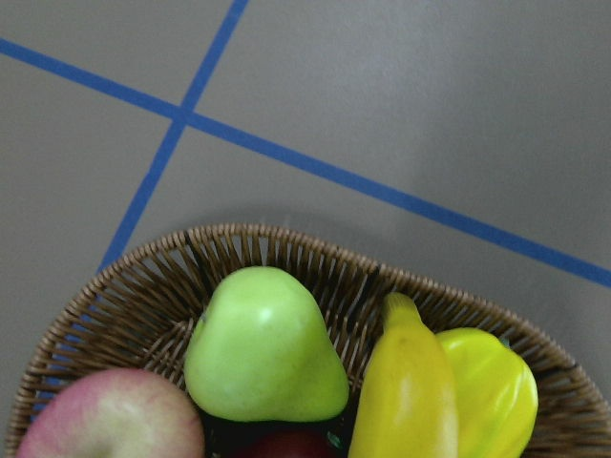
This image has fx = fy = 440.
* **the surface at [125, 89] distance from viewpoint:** 29.2 centimetres
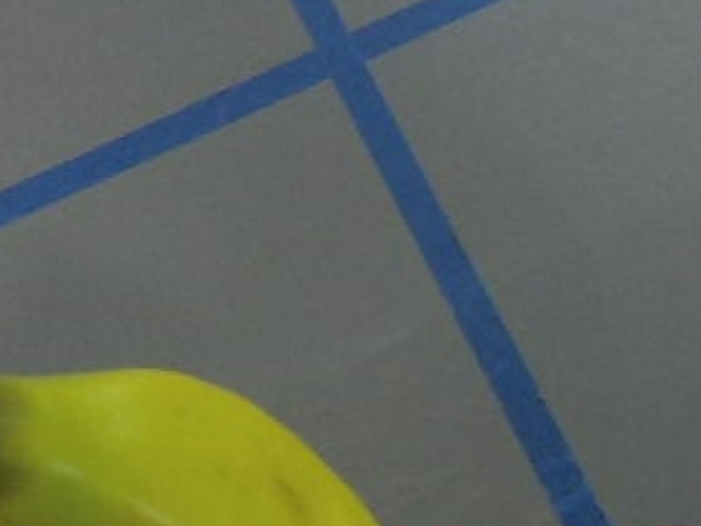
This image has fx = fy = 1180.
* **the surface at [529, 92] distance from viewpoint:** 32.0 centimetres
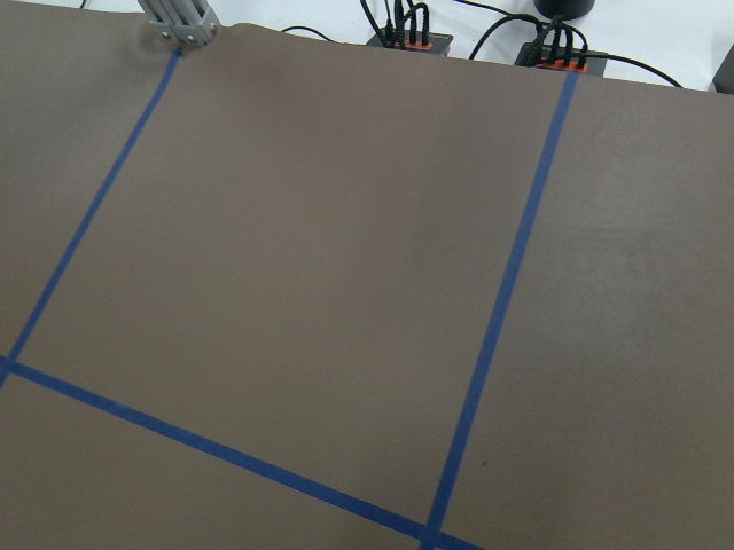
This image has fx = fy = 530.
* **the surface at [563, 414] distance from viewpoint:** 37.1 centimetres
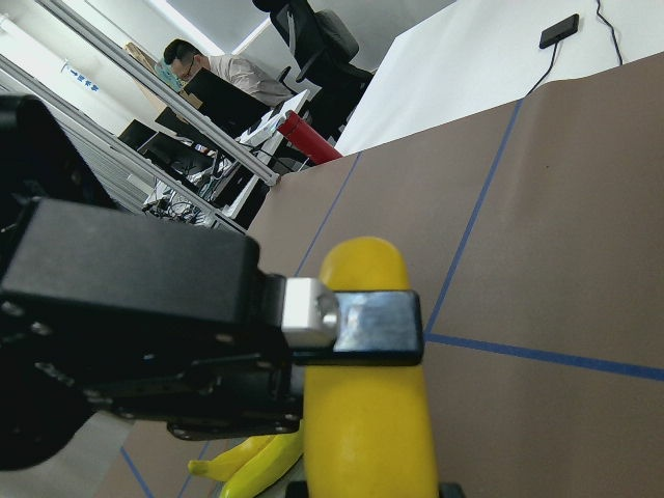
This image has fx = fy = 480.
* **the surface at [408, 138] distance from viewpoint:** 92.4 centimetres
